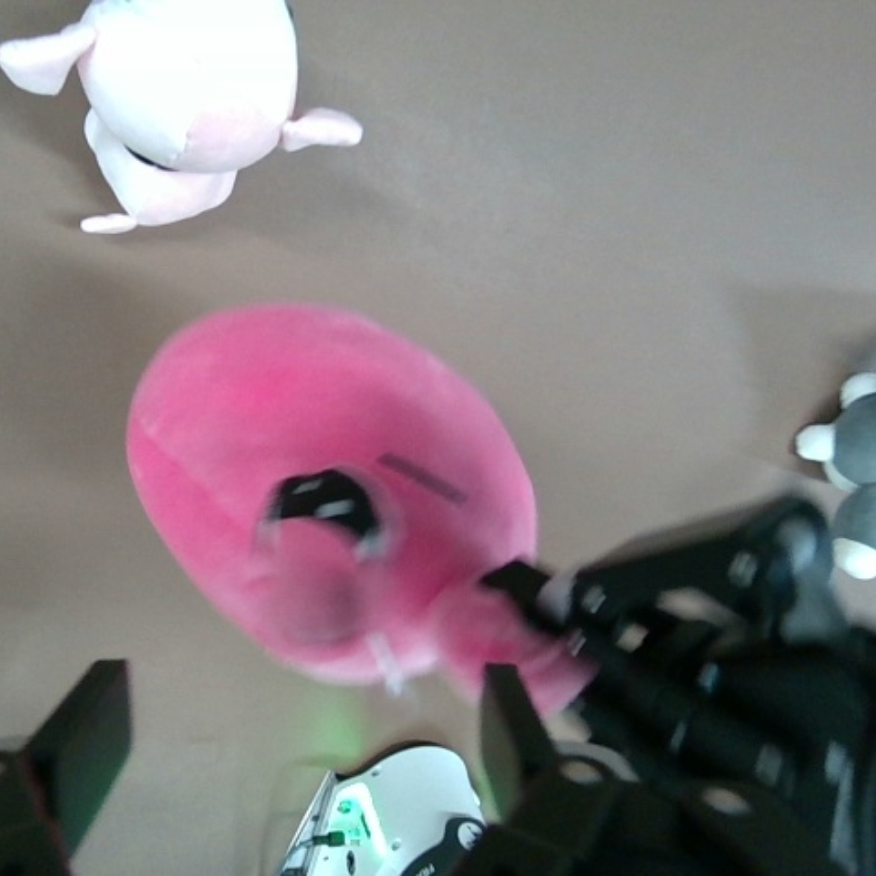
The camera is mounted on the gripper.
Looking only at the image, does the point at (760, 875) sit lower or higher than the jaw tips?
lower

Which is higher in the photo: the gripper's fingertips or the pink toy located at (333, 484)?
the pink toy located at (333, 484)

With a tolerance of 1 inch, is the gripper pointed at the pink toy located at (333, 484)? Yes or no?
no

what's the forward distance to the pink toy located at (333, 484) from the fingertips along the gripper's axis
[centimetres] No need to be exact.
11

